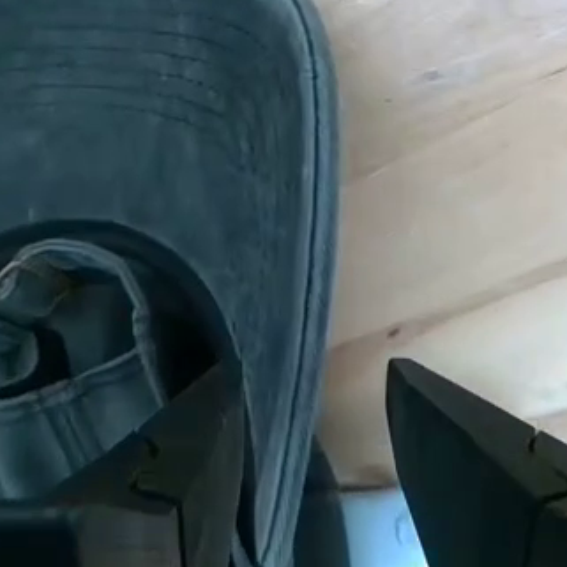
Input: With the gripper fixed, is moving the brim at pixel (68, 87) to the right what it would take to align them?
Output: Yes
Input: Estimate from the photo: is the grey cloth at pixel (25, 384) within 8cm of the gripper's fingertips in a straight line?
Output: No
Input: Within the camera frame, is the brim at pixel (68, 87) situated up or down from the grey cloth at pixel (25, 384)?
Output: Up
